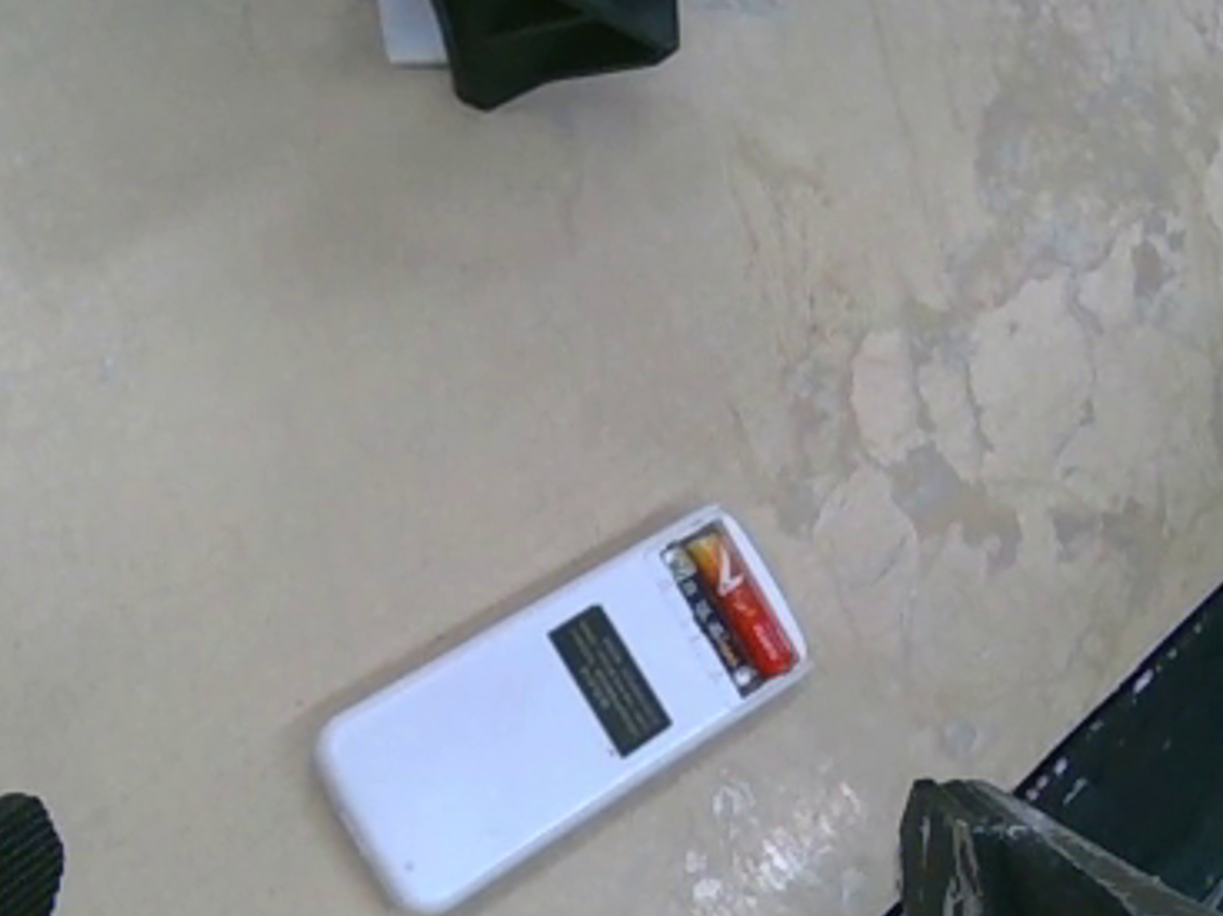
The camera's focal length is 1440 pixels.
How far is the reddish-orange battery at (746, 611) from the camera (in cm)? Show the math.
True size: about 4.3 cm
Edge pixels: (700, 533), (781, 670)
Size in the image = sqrt((781 - 700)^2 + (670 - 533)^2) = 159 px
Depth = focal length * true size / size in the image = 1440 * 4.3 / 159 = 38.9 cm
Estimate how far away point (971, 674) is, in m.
0.425
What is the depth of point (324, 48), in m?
0.397
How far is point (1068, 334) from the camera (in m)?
0.466
